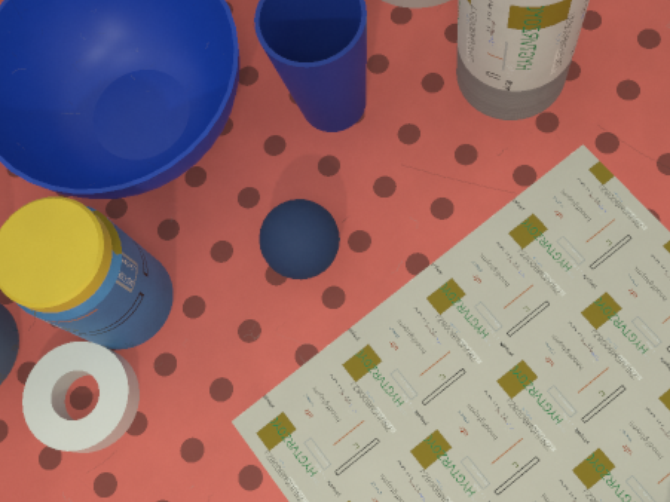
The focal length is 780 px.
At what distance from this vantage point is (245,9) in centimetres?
59.1

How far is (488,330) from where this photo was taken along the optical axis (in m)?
0.493

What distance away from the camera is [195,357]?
1.687 feet

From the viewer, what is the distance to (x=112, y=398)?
1.618ft

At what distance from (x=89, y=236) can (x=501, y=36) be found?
0.255 metres

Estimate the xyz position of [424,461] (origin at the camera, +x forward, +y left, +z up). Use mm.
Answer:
(474, -55, -130)

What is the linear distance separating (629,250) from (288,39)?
258mm

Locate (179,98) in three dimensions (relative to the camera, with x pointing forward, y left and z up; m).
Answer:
(0.571, 0.112, 0.109)

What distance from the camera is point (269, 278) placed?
524 mm

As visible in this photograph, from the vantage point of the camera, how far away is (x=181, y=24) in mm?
565

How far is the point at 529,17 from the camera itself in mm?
424

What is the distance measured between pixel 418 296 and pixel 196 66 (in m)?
0.231

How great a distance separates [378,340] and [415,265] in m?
0.056

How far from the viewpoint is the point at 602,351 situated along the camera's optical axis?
1.574ft

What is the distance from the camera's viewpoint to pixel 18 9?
1.776 ft

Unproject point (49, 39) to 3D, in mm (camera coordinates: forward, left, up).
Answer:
(564, 200, 148)
